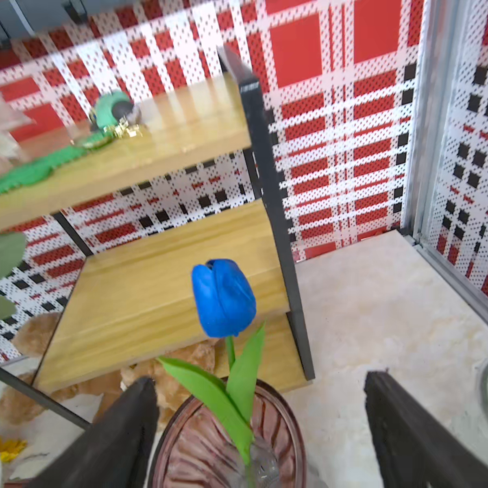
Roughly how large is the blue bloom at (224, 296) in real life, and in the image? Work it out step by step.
Actual size ≈ 4.0 cm
Edge pixels: (217, 259), (232, 335)
Size in the image = √((232 - 217)² + (335 - 259)²) = 77 px
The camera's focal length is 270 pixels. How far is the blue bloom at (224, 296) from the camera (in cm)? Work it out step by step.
Distance = focal length × actual size / size in the image = 270 × 4.0 / 77 = 14.0 cm
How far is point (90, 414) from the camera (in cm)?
43.3
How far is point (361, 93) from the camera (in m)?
0.428
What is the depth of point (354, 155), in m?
0.491
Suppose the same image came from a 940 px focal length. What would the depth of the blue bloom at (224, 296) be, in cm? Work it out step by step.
Distance = focal length × actual size / size in the image = 940 × 4.0 / 77 = 48.8 cm
